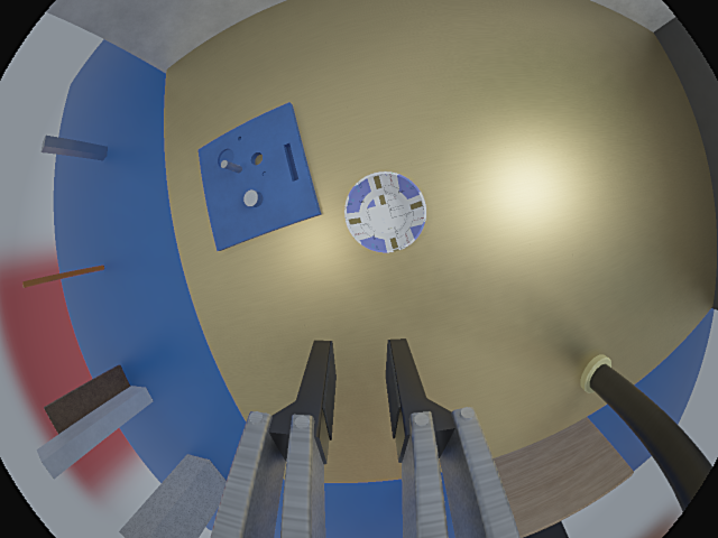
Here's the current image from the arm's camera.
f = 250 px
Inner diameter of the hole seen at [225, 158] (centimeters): 3.6 cm
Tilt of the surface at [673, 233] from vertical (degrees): 90 deg
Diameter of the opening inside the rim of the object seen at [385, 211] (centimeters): 10.3 cm
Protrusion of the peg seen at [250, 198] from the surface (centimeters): 1.8 cm
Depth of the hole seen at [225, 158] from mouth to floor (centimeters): 0.6 cm
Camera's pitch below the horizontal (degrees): 79 deg
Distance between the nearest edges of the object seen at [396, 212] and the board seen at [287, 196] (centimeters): 5.0 cm
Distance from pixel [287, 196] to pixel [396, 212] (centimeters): 16.5 cm
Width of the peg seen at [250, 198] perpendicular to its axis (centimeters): 2.5 cm
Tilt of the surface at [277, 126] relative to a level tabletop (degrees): 0 deg
